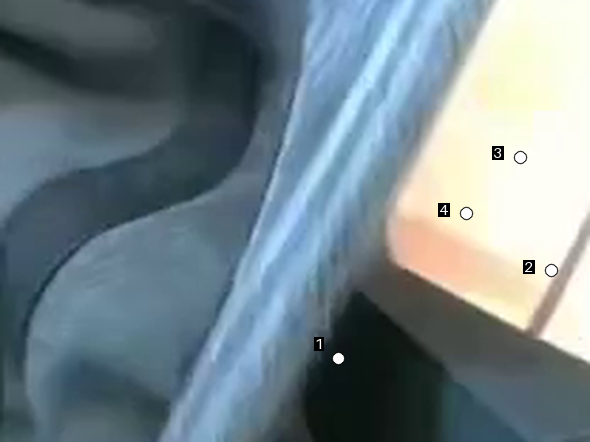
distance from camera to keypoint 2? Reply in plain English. 8.8 inches.
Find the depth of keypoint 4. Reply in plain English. About 8.7 inches.
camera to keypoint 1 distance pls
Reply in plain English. The depth is 3.8 inches.
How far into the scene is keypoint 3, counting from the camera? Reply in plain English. About 8.6 inches.
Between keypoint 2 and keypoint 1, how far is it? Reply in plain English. 5.4 inches
